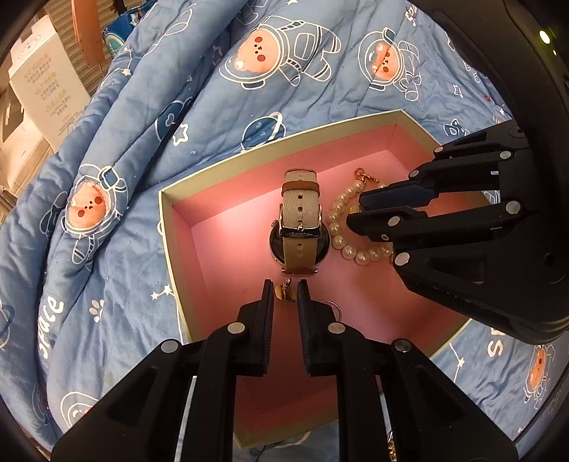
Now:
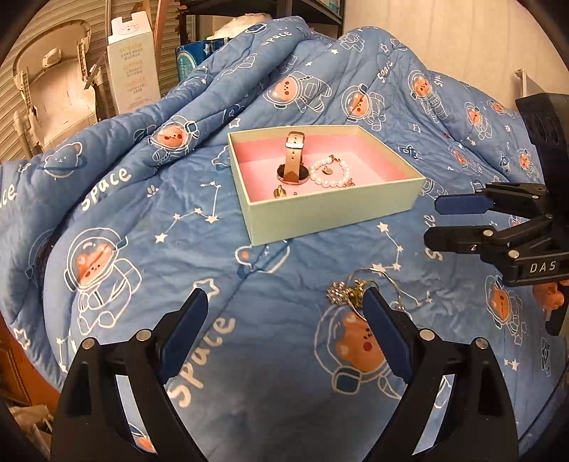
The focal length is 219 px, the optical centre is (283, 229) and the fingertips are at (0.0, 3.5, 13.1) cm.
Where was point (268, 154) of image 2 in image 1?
[246, 195]
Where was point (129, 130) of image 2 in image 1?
[31, 228]
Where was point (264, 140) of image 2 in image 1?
[233, 178]
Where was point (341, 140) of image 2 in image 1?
[373, 139]
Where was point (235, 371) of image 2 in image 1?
out of view
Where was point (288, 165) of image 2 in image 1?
[293, 259]
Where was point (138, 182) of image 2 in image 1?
[76, 303]
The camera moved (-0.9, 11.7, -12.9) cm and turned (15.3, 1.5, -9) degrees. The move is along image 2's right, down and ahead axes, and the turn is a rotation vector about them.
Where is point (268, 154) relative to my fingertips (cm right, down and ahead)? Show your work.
Same point in image 1: (246, 195)
Lens distortion: small
Corrected for the turn = (246, 195) rotated by (-15.3, -1.5, 9) degrees = (242, 248)
Disparity in y = 248 - 154 = 94 px
Pixels from centre = 248 - 229 = 19 px
Depth = (focal length × move down - pixels from centre × move ahead) / disparity = (219 × 11.7 - 19 × (-12.9)) / 94 = (2562.3 - (-245.1)) / 94 = 2807.4 / 94 = 29.9 cm
Right of the camera ≈ -2.1 cm
Down from the camera ≈ -10.6 cm
From the fingertips = (right, down, depth) - fingertips = (-2.1, -10.6, 29.9) - (0.0, 3.5, 13.1) = (-2.1, -14.1, 16.8) cm
Between the fingers? no
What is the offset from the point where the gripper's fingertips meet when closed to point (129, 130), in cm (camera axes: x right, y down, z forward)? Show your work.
Same point in image 1: (31, 228)
Lens distortion: too large to triangulate
Estimated depth ≈ 21.0 cm
Right of the camera ≈ -19.9 cm
Down from the camera ≈ -12.8 cm
From the fingertips = (right, down, depth) - fingertips = (-19.9, -12.8, 21.0) - (0.0, 3.5, 13.1) = (-19.9, -16.3, 7.9) cm
Between the fingers? no
